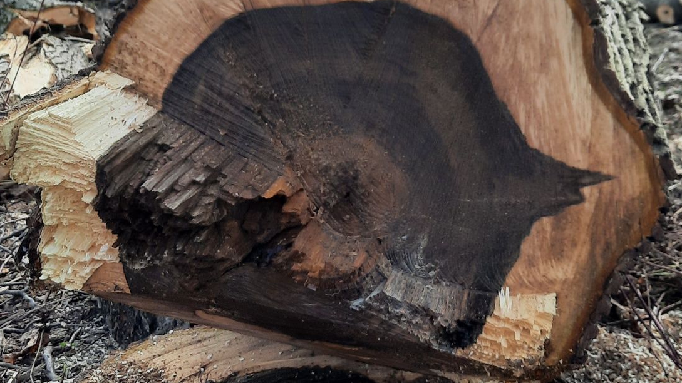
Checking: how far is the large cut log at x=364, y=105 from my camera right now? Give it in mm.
1116 mm
